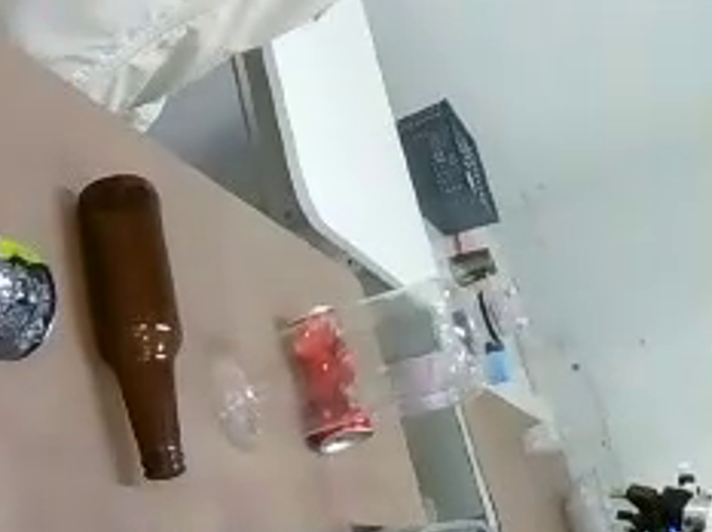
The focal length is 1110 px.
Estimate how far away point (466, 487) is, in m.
2.047
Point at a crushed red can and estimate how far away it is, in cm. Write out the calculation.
Position in the image: (337, 423)
Edges: (307, 315), (343, 448)
Apparent span = √((343 − 307)² + (448 − 315)²) = 138 px
Real span ≈ 12.5 cm
Depth = focal length × real span / apparent span = 1110 × 12.5 / 138 = 100.5 cm
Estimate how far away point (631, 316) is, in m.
3.764
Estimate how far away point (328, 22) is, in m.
1.664
